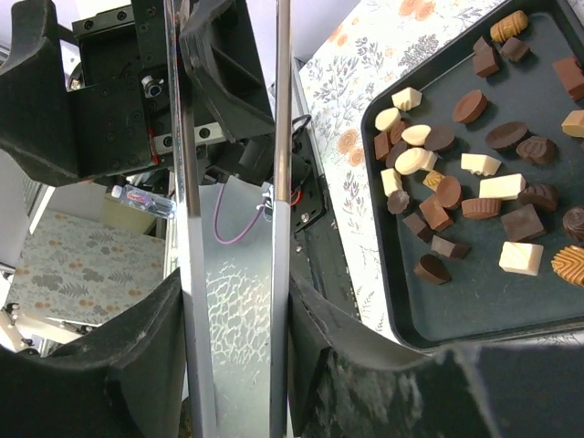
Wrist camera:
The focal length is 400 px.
Which direction, left or right, would you tug the black tray @ (495, 305) to get it farther from the middle of the image? -> right
Say the black tray @ (495, 305) is blown rightward. Does it drift toward the edge or the middle of the image? -> the edge
